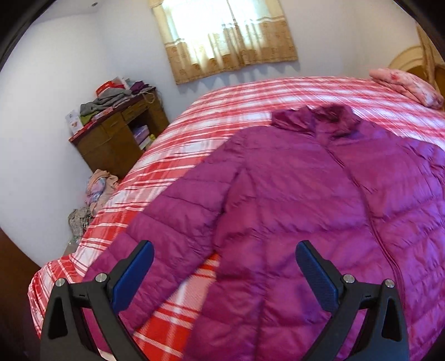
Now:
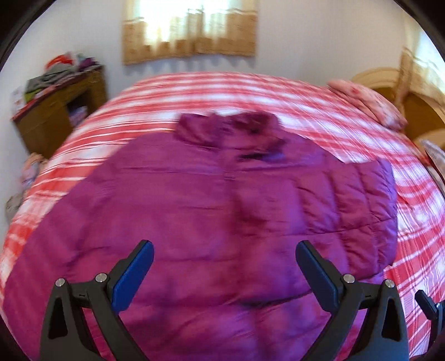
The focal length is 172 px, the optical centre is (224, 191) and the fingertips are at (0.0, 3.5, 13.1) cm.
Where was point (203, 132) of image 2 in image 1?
[298, 122]
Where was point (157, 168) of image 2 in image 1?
[274, 147]
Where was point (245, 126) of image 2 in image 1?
[325, 116]
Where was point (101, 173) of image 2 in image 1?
[218, 156]
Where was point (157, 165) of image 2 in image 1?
[272, 145]
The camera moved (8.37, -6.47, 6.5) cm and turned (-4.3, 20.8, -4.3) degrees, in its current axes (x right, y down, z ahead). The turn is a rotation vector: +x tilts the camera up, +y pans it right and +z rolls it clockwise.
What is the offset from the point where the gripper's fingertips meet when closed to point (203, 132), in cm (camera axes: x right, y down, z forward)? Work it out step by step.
In image 1: (298, 122)
Lens distortion: too large to triangulate
Depth by eye ≈ 27.5 cm
Right of the camera ≈ -3.5 cm
Down from the camera ≈ -9.9 cm
From the fingertips = (right, down, depth) − fingertips = (-3.5, -9.9, 27.5) − (0.0, 3.5, 13.1) = (-3.5, -13.4, 14.4) cm
Between the fingers? no
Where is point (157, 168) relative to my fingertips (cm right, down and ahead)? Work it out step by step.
In image 1: (274, 147)
Lens distortion: too large to triangulate
Depth by eye ≈ 23.5 cm
Right of the camera ≈ -9.6 cm
Down from the camera ≈ -3.4 cm
From the fingertips = (right, down, depth) − fingertips = (-9.6, -3.4, 23.5) − (0.0, 3.5, 13.1) = (-9.6, -6.9, 10.4) cm
Between the fingers? no
